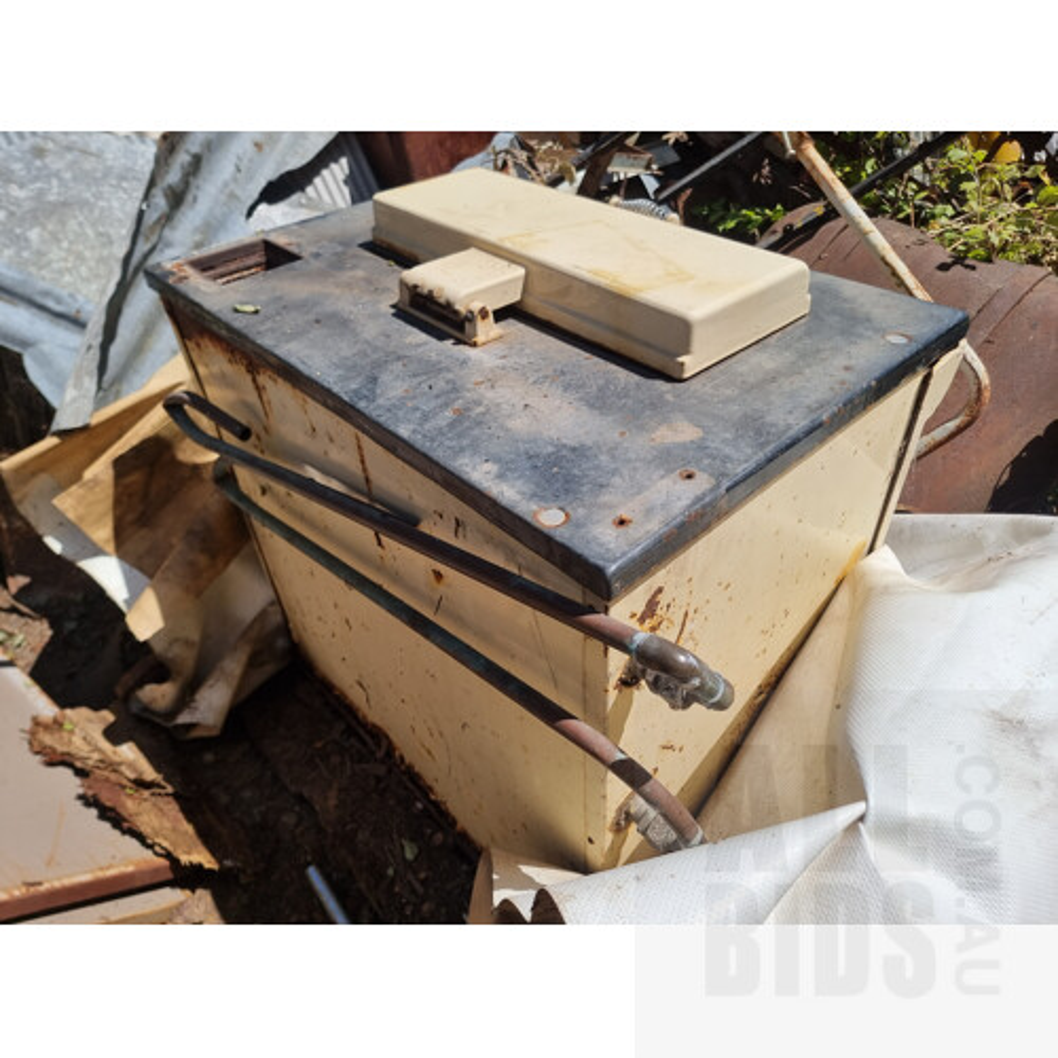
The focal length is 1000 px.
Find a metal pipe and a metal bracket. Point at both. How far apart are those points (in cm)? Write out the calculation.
Metal pipe: pixel (479, 570), depth ≈ 89.8 cm
Metal bracket: pixel (462, 293), depth ≈ 101.7 cm
Gap in the image plane ≈ 27.7 cm
Depth gap = 101.7 - 89.8 = 11.9 cm
Total distance = √(gap in the image plane² + depth gap²) = √(27.7² + 11.9²) = 30.1 cm
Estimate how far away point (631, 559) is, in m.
0.803
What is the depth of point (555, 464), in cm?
89.3
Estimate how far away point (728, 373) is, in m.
0.980
